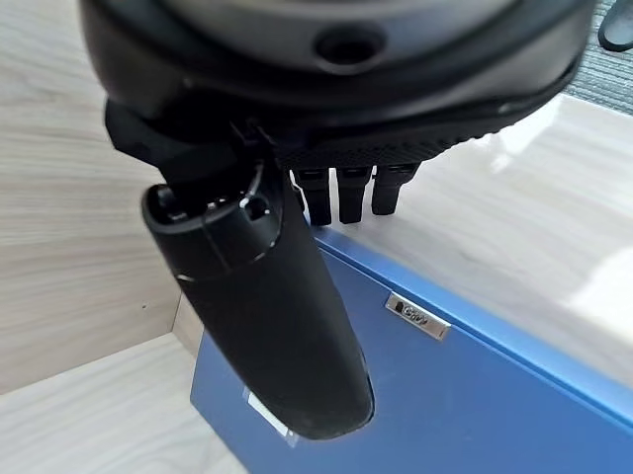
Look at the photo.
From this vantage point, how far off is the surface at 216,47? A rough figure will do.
5 cm.
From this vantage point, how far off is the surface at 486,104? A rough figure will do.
5 cm.
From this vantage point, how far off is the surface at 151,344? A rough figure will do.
35 cm.
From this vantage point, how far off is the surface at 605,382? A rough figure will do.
10 cm.
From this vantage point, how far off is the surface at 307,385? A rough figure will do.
8 cm.
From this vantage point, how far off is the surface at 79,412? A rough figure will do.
27 cm.
